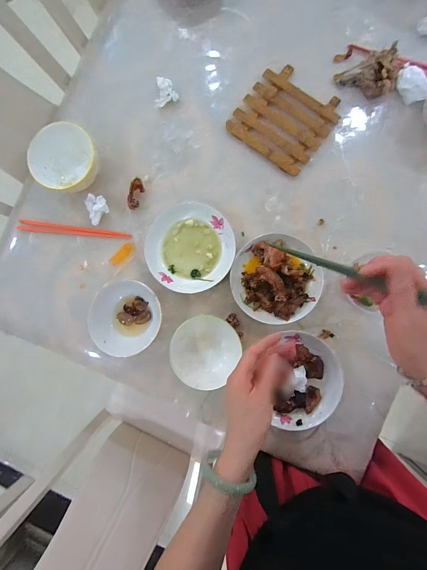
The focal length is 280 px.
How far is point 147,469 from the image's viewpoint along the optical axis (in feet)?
2.315

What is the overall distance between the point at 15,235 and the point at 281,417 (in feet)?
2.116

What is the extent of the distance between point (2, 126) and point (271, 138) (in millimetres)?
584

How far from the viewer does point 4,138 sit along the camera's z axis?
2.036ft

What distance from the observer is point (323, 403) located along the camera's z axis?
49.5 cm

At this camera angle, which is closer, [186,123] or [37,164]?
[37,164]

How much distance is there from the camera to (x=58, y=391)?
134.8cm

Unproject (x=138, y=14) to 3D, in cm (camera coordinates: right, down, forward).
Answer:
(-16.0, -57.7, 59.2)

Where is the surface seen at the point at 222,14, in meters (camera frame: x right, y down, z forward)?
(0.019, -0.577, 0.592)

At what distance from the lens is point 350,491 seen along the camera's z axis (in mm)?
369

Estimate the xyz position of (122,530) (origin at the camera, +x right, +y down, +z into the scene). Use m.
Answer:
(-0.185, 0.500, 0.564)

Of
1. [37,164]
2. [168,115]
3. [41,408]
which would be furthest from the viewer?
[41,408]

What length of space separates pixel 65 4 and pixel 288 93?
20.42 inches

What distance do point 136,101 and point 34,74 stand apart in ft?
0.837

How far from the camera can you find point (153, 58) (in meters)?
0.592

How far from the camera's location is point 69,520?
0.546 metres

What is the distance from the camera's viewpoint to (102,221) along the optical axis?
1.865 ft

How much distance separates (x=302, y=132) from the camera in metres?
0.543

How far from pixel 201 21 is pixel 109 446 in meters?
1.022

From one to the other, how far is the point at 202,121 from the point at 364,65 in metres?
0.321

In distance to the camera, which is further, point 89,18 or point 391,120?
point 89,18

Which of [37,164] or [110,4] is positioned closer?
[37,164]

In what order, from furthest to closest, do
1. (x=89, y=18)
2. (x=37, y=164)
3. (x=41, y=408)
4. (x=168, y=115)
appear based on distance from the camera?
1. (x=41, y=408)
2. (x=89, y=18)
3. (x=168, y=115)
4. (x=37, y=164)
